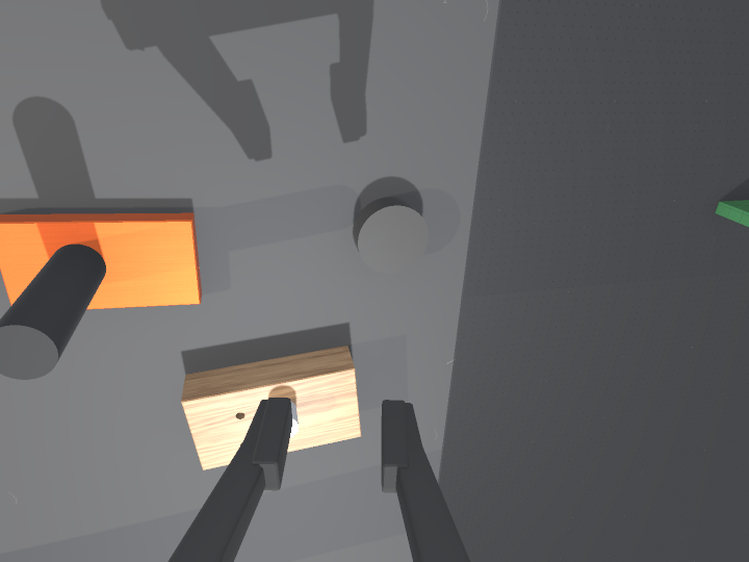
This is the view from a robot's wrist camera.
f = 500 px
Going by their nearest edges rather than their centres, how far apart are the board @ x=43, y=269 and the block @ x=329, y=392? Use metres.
0.043 m
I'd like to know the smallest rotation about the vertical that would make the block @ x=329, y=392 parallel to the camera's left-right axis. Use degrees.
3 degrees
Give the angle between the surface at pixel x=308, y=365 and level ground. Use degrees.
90 degrees
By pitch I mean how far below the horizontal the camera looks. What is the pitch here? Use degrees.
60 degrees
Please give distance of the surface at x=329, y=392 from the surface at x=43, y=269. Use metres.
0.133 m
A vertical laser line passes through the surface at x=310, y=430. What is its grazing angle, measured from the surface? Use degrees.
90 degrees
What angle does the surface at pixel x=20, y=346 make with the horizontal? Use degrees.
0 degrees
